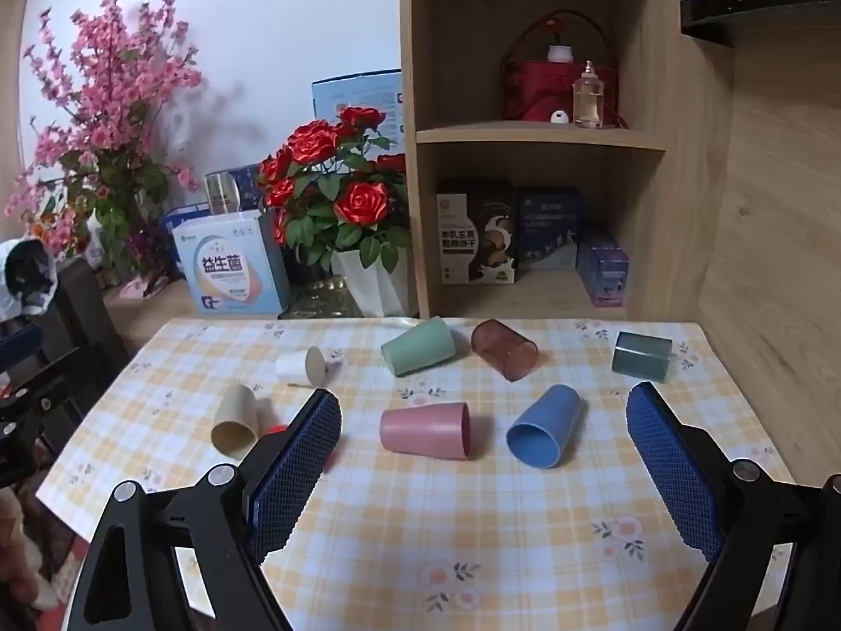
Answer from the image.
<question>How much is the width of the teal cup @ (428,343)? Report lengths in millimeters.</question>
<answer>Somewhere near 65 mm.</answer>
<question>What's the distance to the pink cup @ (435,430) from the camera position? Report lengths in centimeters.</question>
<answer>It's roughly 42.9 cm from the lens.</answer>
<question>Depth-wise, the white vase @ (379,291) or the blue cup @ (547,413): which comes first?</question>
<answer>The blue cup, by the look of it.</answer>
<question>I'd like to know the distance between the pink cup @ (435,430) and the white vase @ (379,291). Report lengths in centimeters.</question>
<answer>About 33.9 cm, straight-line.</answer>
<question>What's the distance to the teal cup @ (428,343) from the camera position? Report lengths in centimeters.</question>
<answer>59.0 cm or so.</answer>
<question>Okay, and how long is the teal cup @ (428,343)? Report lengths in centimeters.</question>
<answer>Approximately 10.9 cm.</answer>
